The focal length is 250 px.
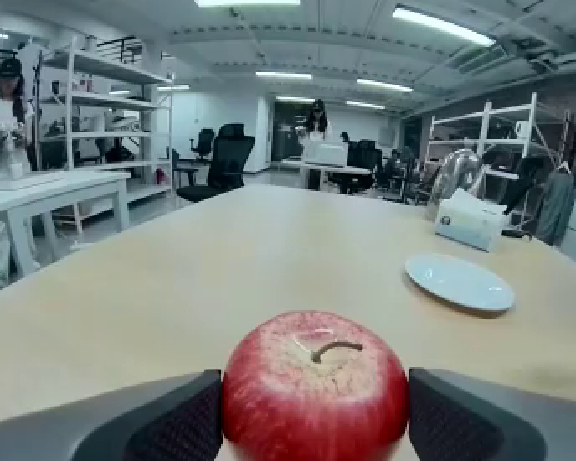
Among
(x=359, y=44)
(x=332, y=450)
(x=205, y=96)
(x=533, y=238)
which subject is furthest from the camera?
(x=205, y=96)

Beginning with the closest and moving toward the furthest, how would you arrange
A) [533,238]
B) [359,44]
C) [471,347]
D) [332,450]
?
[332,450] → [471,347] → [533,238] → [359,44]

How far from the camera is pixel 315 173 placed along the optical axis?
8.669 ft

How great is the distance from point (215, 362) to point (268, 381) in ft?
0.38

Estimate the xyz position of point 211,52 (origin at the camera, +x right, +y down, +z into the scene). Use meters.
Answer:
(-1.556, -3.541, 4.490)

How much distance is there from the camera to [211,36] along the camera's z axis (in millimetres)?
3684

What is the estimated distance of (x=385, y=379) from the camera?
0.07 m

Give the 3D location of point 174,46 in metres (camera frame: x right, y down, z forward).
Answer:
(-2.068, -3.325, 3.910)

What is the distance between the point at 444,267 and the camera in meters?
0.33

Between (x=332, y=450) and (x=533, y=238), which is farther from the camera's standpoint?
(x=533, y=238)

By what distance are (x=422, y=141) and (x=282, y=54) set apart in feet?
10.98

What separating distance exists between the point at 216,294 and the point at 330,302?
11.5 cm

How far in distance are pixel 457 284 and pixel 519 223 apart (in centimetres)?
324.8

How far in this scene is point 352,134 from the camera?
5.15 metres

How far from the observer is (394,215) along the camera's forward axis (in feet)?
2.11

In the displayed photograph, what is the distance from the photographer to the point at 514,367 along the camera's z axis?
14.8 centimetres

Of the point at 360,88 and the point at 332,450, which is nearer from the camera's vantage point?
the point at 332,450

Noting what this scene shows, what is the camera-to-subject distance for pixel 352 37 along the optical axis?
346.5 centimetres

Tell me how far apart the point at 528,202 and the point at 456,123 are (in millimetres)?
2159

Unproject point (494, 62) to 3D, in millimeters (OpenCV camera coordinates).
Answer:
(2786, -2418, 2530)

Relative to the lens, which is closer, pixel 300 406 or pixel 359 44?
pixel 300 406

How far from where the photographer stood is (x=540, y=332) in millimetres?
187

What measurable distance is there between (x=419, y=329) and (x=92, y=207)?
3.41 metres
